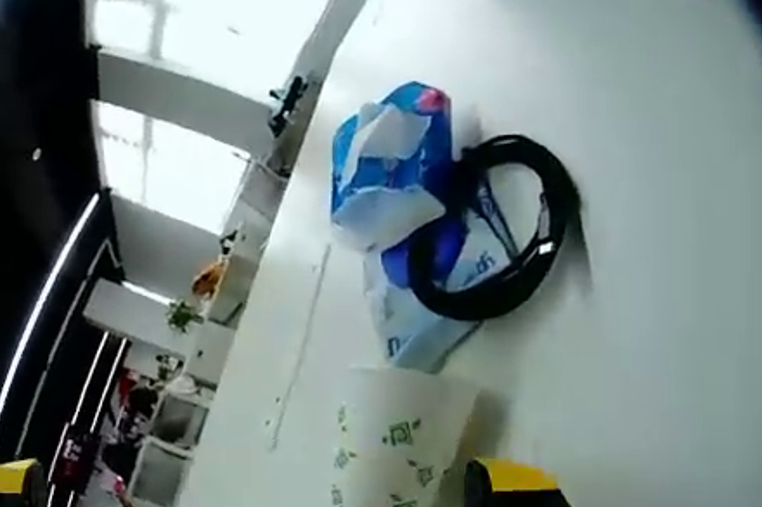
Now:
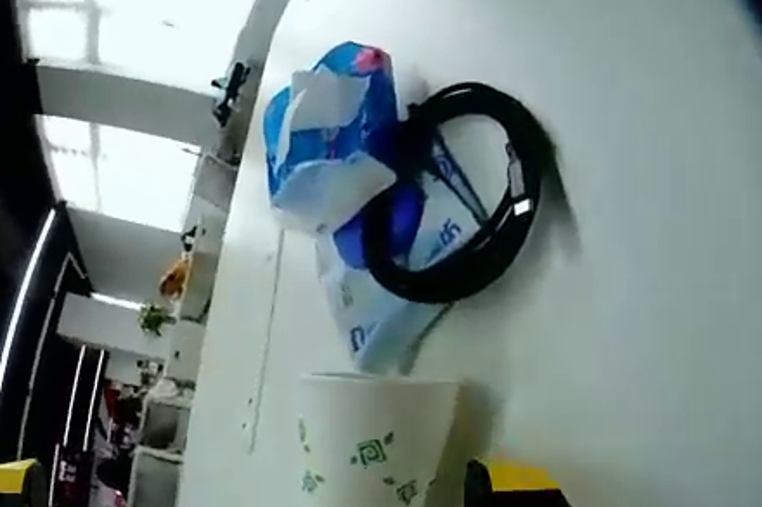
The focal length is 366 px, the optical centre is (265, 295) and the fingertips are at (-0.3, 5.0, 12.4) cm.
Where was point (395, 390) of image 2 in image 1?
[428, 383]
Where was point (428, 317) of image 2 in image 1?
[459, 333]
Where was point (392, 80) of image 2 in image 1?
[450, 122]
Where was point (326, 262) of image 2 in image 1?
[372, 278]
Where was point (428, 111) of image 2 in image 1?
[479, 156]
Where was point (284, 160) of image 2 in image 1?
[350, 181]
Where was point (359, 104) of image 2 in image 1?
[419, 141]
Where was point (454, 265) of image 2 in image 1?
[485, 291]
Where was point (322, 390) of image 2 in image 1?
[366, 376]
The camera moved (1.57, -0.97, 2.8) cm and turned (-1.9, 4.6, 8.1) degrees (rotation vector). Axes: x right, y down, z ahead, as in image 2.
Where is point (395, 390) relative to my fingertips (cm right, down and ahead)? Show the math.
Same point in image 1: (428, 383)
Lens distortion: large, but it has little effect on this depth
Corrected for the turn = (428, 383) rotated by (1.9, -4.6, -8.1) degrees = (403, 347)
Shift in y = 347 - 390 = -43 px
Pixels from centre = 347 - 295 = 52 px
Depth = (focal length × move down - pixels from centre × move ahead) / shift = (366 × (-0.97) - 52 × 2.8) / (-43) = (-355.02 - 145.6) / (-43) = -500.62 / (-43) = 11.6 cm
Right of the camera ≈ 4.4 cm
Down from the camera ≈ 3.3 cm
Offset = (right, down, depth) - fingertips = (4.4, 3.3, 11.6) - (-0.3, 5.0, 12.4) = (4.7, -1.7, -0.8) cm
Between the fingers? maybe
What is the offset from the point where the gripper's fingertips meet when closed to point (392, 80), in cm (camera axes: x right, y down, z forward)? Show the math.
Same point in image 1: (450, 122)
Lens distortion: too large to triangulate
Depth ≈ 22.7 cm
Right of the camera ≈ 9.5 cm
Down from the camera ≈ -16.0 cm
Offset = (right, down, depth) - fingertips = (9.5, -16.0, 22.7) - (-0.3, 5.0, 12.4) = (9.8, -21.0, 10.3) cm
Between the fingers? no
